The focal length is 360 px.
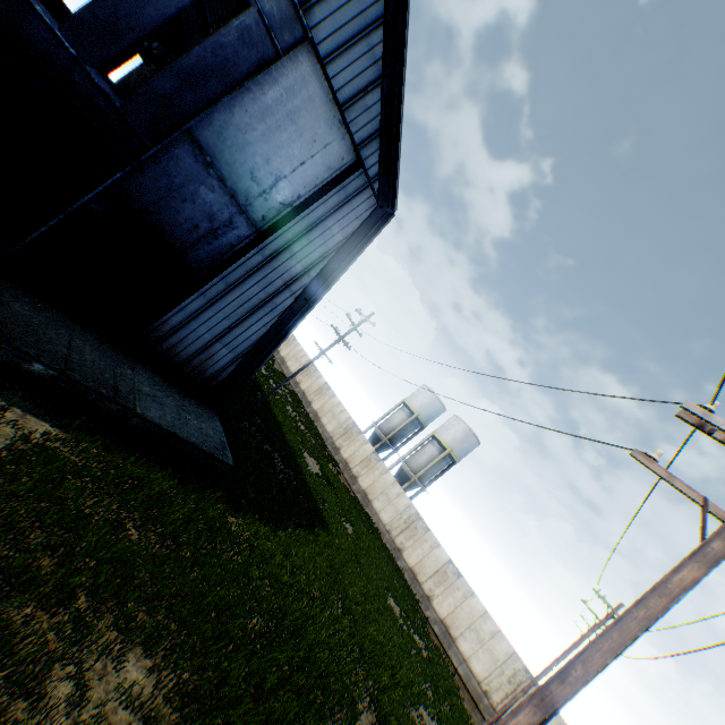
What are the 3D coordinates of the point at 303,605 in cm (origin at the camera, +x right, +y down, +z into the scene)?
(-192, 783, 1169)

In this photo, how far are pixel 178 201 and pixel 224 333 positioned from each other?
16.2 ft

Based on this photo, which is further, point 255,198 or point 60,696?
point 255,198

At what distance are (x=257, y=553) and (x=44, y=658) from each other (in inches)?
258

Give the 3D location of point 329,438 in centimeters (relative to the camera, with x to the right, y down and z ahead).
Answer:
(-337, 772, 3659)

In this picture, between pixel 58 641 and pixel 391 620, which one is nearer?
pixel 58 641

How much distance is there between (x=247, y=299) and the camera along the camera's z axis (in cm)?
1387

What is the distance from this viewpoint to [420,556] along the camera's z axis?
88.8 feet

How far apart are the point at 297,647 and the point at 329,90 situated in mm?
16705

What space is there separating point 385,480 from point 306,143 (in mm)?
26677

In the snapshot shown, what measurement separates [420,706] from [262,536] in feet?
34.0

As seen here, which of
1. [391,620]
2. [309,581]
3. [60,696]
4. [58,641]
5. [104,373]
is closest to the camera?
[60,696]

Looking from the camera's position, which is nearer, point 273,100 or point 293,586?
point 273,100

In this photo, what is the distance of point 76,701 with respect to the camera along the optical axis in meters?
5.15

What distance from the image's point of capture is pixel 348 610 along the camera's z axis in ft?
47.6

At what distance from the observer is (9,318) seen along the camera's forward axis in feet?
28.0

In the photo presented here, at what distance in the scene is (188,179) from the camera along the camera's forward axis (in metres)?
10.9

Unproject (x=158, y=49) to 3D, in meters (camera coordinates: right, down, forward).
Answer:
(-23.64, -36.21, 41.91)

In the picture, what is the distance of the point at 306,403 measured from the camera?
40.6 metres

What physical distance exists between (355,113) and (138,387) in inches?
449

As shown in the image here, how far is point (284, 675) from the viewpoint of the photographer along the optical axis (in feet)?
29.7

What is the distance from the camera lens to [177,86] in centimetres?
952

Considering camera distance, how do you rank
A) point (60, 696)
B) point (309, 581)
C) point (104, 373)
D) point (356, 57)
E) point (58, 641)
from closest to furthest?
point (60, 696)
point (58, 641)
point (104, 373)
point (356, 57)
point (309, 581)
